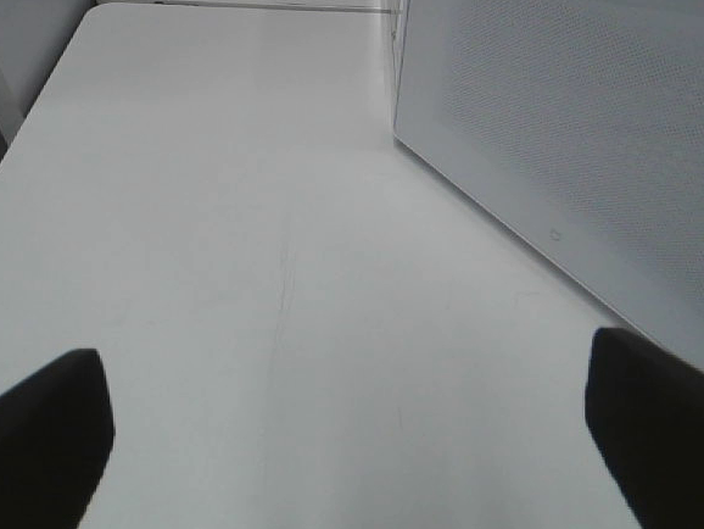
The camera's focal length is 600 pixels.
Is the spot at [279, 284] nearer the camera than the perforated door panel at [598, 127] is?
No.
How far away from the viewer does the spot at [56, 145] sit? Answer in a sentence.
Measured from the camera, the spot at [56, 145] is 0.550 meters away.
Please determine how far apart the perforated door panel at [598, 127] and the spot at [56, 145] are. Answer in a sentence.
The 3D distance between the perforated door panel at [598, 127] and the spot at [56, 145] comes to 0.460 meters.
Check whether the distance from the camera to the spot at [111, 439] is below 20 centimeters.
Yes.
